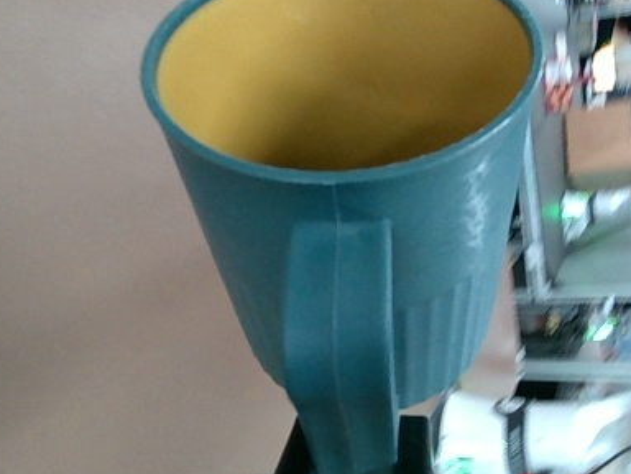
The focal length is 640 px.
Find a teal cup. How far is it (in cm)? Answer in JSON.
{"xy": [339, 96], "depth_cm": 15.7}
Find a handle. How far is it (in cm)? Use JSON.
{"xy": [339, 374], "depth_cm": 9.2}
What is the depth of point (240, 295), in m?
0.118
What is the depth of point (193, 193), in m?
0.111
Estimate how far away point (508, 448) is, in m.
1.028
